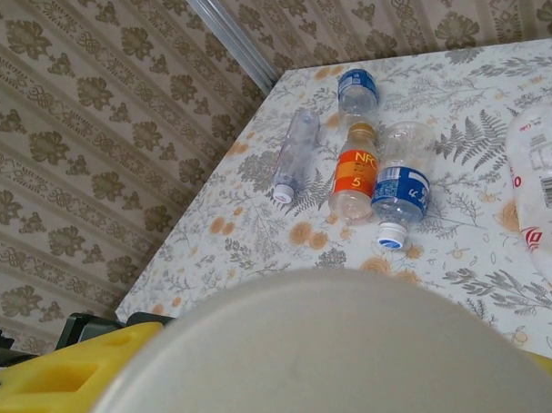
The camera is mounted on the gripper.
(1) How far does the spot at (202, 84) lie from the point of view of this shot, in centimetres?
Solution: Maybe 85.1 cm.
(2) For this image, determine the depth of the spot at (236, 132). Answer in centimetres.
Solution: Somewhere near 93.7 cm.
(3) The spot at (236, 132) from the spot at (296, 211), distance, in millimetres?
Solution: Straight line: 426 mm.
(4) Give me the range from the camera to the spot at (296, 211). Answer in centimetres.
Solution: Somewhere near 58.9 cm.
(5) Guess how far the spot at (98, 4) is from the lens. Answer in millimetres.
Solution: Roughly 682 mm from the viewpoint.
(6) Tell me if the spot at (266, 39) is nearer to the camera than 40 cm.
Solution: No.
